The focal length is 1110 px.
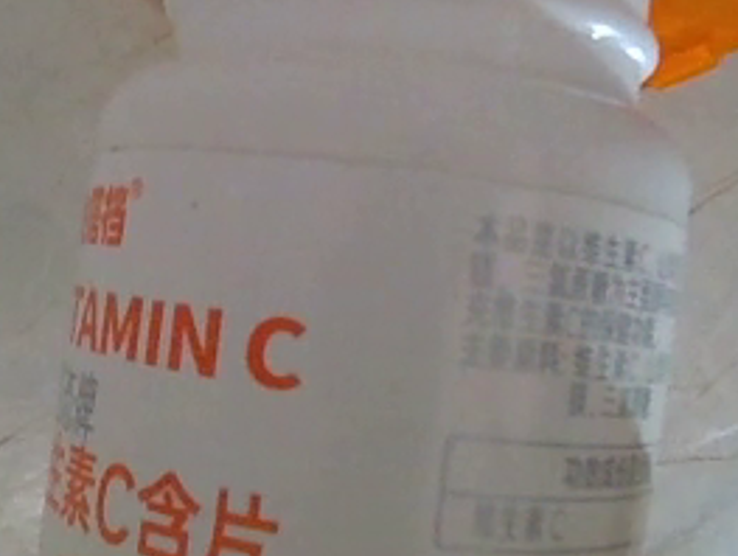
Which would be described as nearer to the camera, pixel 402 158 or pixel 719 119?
pixel 402 158

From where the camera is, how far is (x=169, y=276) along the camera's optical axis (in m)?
0.072

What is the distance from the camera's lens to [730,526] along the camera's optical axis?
0.183 m

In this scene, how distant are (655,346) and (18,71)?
0.075m

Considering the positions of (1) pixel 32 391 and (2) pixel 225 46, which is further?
(1) pixel 32 391

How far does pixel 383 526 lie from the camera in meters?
0.069

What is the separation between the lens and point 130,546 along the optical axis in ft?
0.235

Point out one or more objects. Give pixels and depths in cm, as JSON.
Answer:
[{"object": "white bottle", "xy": [388, 279], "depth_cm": 6.9}]

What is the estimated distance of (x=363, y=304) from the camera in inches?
2.70

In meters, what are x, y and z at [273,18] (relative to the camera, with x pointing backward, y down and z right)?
(-0.073, -0.018, -0.006)

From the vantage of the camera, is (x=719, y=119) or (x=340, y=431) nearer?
(x=340, y=431)

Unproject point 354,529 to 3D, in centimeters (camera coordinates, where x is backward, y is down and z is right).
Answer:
(-6.8, 1.5, -0.1)

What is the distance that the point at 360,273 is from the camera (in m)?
0.069

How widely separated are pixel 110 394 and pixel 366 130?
25 millimetres

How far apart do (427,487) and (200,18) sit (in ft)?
0.118

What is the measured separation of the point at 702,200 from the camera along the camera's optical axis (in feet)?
0.516

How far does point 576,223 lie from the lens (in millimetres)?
72
